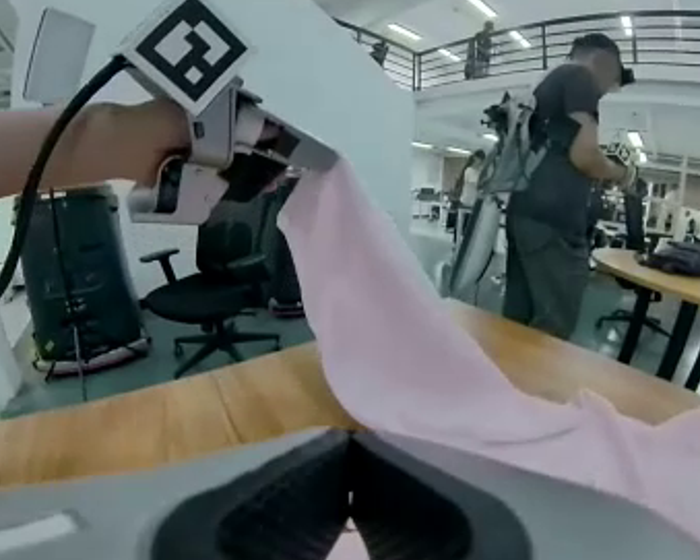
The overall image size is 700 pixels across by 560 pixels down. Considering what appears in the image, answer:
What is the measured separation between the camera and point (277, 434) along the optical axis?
0.948 feet

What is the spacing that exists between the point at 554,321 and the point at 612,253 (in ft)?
2.386

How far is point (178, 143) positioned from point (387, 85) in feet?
12.922

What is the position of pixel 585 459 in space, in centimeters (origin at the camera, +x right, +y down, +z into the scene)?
(21.8, 16.8, 22.4)

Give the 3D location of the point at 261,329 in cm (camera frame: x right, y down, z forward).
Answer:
(-62.1, 34.8, 212.1)

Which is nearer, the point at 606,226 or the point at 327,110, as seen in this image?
the point at 327,110

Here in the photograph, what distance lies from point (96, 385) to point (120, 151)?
1.848 metres

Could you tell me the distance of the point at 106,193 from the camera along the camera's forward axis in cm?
145.6

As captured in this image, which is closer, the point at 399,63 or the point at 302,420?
the point at 302,420

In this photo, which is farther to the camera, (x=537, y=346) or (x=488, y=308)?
(x=488, y=308)

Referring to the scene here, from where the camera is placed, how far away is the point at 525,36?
4.015m

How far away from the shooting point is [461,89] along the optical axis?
4783mm

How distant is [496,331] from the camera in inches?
19.99

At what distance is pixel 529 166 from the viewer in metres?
0.949

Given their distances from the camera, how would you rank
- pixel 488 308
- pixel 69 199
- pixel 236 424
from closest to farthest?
pixel 236 424
pixel 69 199
pixel 488 308

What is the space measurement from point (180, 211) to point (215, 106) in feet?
0.274

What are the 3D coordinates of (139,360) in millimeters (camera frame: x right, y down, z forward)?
(-1278, 491, 1655)

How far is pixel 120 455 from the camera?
239 mm

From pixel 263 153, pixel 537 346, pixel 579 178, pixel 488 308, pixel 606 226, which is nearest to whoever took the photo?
pixel 263 153

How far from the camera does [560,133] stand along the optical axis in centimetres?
86.2

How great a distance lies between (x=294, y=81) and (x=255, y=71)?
1.322 ft

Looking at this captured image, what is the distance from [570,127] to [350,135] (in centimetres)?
265.6

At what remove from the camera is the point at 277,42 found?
2.386 meters
